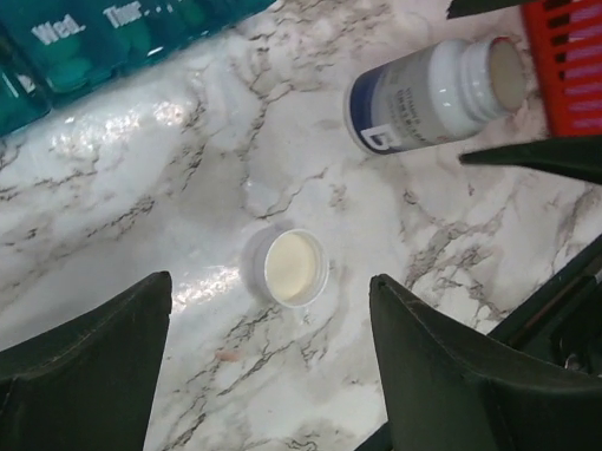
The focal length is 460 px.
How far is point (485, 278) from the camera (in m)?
0.348
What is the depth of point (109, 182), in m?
0.190
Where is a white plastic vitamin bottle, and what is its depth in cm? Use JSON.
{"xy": [439, 95], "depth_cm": 21.8}
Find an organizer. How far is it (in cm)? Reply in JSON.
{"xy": [64, 37], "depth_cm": 15.5}
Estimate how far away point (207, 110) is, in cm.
21.7
